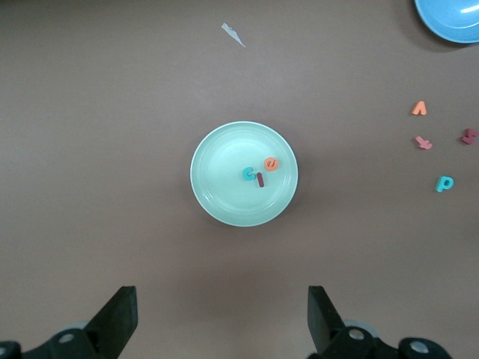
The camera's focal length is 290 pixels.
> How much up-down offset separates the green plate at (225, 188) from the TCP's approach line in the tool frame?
Estimate: 1.7 cm up.
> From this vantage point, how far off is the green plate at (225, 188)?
Roughly 55.8 cm from the viewpoint.
